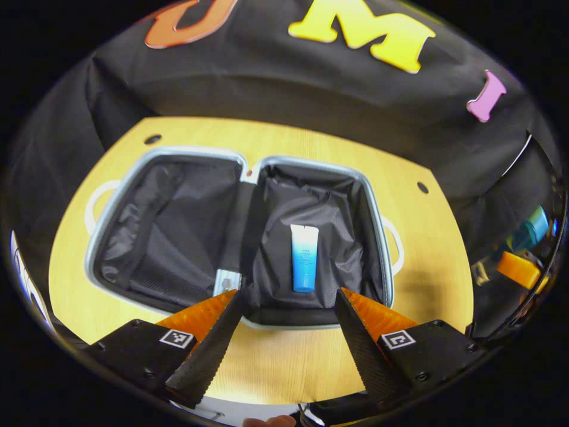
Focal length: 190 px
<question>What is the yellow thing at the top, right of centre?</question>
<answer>It's a yellow letter M.</answer>
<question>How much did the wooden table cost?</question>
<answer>The photo can't show what the table cost, so I can't tell.</answer>
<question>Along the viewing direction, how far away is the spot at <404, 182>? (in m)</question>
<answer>about 0.489m</answer>
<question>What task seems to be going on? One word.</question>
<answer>Packing</answer>
